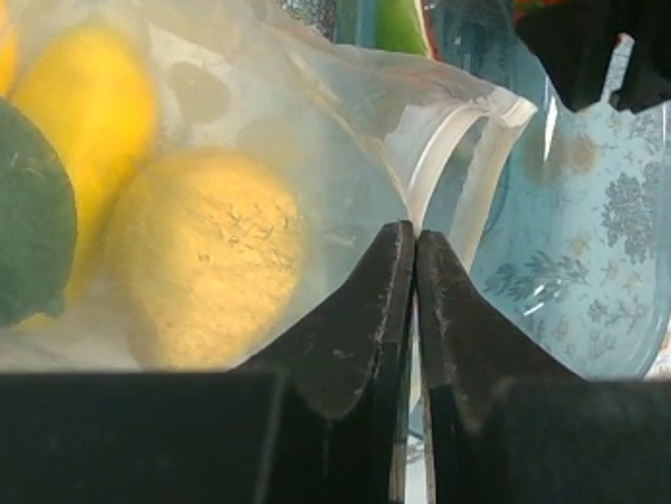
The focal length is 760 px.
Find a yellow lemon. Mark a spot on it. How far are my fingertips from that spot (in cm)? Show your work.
Where the fingertips would meet: at (413, 247), depth ~ 14.9 cm
Yellow lemon: at (207, 226), depth ~ 26.7 cm
Ahead = object depth - fingertip depth = 26.7 - 14.9 = 11.8 cm
Right of the fingertips ~ -7.4 cm
Down from the fingertips ~ 0.7 cm
Distance = sqrt(ahead**2 + right**2 + down**2) = sqrt(11.8**2 + (-7.4)**2 + 0.7**2) = 13.9 cm
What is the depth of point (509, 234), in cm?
51.2
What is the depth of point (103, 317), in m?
0.27
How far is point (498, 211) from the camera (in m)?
0.51
